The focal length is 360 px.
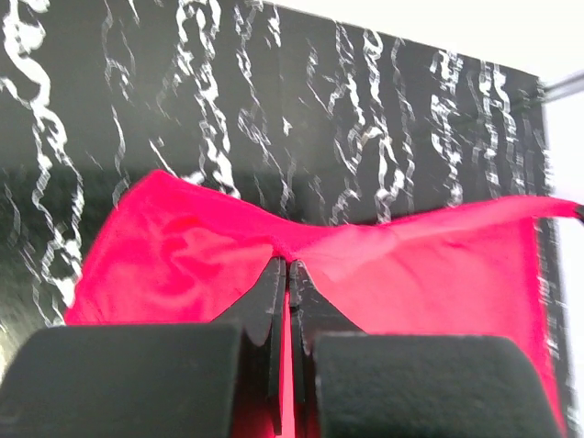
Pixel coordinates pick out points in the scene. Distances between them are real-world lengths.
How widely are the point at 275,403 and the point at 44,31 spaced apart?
336 mm

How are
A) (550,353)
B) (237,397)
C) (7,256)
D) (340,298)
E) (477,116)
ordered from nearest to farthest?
(237,397) → (7,256) → (340,298) → (477,116) → (550,353)

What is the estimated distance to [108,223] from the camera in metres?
0.286

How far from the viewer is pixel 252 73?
1.173ft

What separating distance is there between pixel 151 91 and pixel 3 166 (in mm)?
125

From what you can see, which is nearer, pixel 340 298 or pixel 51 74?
pixel 51 74

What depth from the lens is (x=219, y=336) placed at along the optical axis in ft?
0.114

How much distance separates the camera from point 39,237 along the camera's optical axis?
0.867ft

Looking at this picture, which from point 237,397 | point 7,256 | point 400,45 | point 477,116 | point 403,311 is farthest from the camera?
point 477,116

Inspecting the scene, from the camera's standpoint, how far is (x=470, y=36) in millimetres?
474

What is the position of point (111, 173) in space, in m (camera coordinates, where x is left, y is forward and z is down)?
(0.147, 0.291, -0.037)

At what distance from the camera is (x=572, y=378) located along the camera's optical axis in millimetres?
586

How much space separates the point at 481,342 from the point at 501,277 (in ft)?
1.868

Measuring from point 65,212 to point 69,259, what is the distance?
0.036 m

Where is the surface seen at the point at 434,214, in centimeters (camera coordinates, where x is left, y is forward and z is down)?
(-18.5, 46.1, -0.6)

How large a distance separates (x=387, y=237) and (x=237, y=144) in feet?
0.654

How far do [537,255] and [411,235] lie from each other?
0.919ft

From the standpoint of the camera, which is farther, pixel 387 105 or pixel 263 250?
pixel 387 105

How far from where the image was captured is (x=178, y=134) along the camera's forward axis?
31.8 centimetres

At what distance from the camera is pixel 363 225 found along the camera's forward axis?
407 mm

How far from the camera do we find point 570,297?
0.603 meters

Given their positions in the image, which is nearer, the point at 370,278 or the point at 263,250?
the point at 263,250

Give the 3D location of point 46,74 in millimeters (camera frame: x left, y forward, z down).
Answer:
(190, 275, -111)
